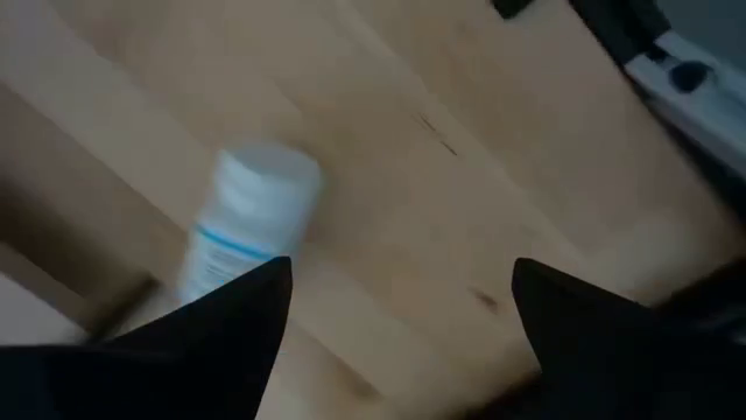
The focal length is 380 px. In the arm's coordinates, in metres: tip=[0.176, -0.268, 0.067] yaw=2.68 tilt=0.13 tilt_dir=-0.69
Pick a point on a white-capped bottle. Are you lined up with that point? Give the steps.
White-capped bottle: pixel (248, 222)
Spot straight below the gripper: (417, 204)
Error right in the image ≈ -0.063 m
Error up in the image ≈ 0.004 m
Image right, in the arm's axes = (cos(yaw), sin(yaw)) = (cos(2.68), sin(2.68)) = (-0.895, 0.445)
Image up, in the arm's axes = (-sin(yaw), cos(yaw)) = (-0.445, -0.895)
Move = error right × image right + error up × image up = -0.063 × (-0.895, 0.445) + 0.004 × (-0.445, -0.895) = (0.055, -0.032) m
Target = tip + move = (0.176, -0.268) + (0.055, -0.032) = (0.231, -0.300) m
Length of the move = √(0.055² + (-0.032)²) = 0.064 m
Lined up (within 0.02 m)? 0.064 ≥ 0.02, so no
